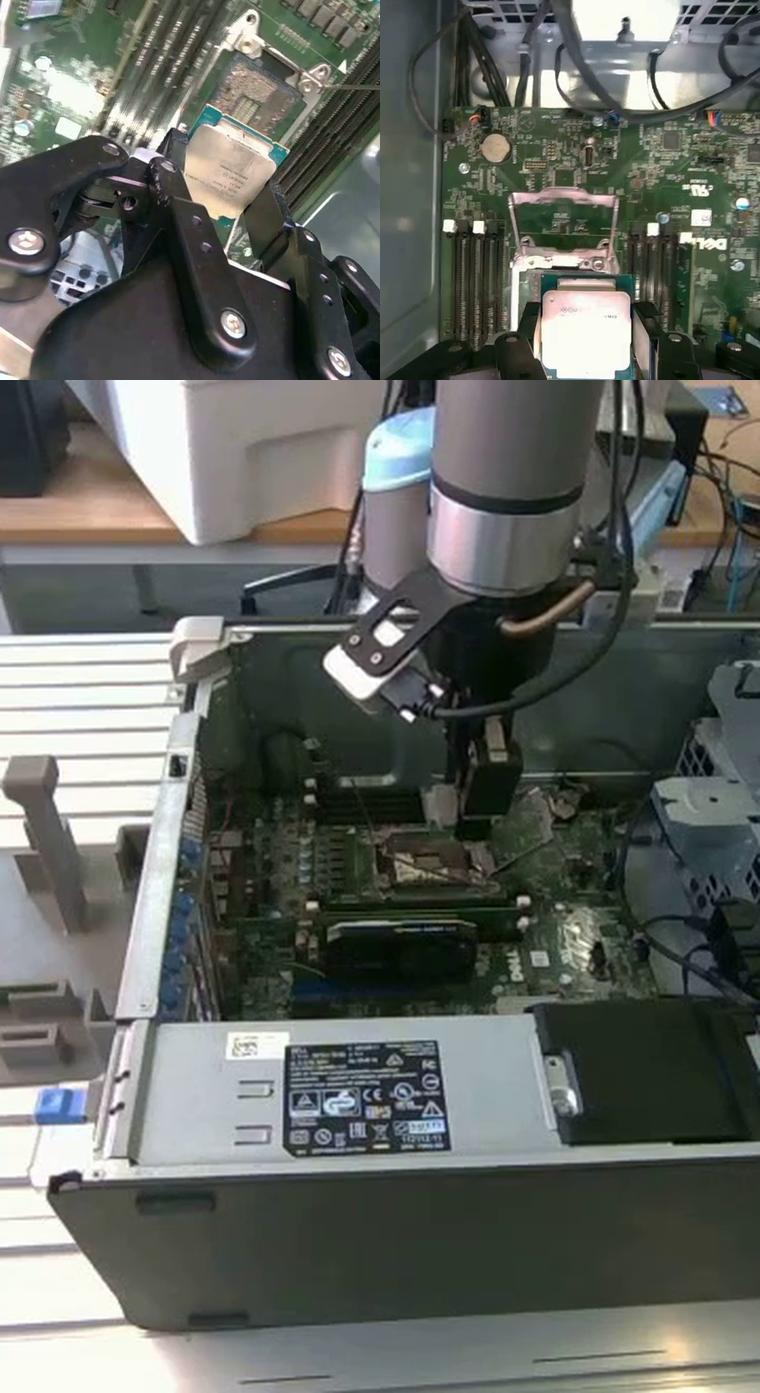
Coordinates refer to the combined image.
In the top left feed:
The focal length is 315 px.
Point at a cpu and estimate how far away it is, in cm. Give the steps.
Pixel: (230, 162)
Edge pixels: (186, 147), (262, 189)
Apparent span = √((262 - 186)² + (189 - 147)²) = 87 px
Actual span ≈ 4.3 cm
Distance from the camera = focal length · actual span / apparent span = 315 · 4.3 / 87 = 15.6 cm
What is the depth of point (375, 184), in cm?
20.7
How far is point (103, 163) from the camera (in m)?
0.099
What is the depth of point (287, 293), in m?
0.093
